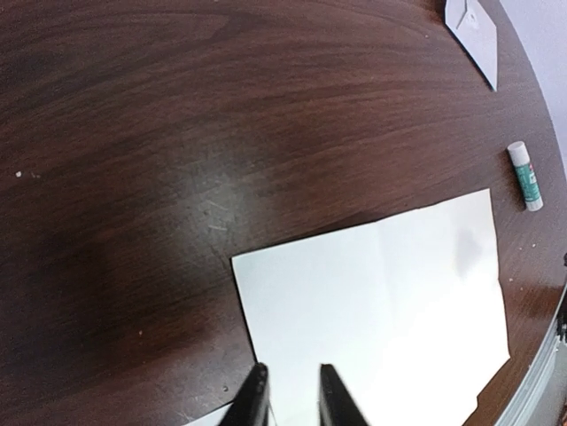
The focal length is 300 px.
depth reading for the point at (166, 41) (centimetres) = 12.7
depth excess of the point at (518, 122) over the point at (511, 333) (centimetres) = 6.2
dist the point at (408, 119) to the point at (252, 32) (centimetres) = 12.7
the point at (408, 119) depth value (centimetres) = 20.4
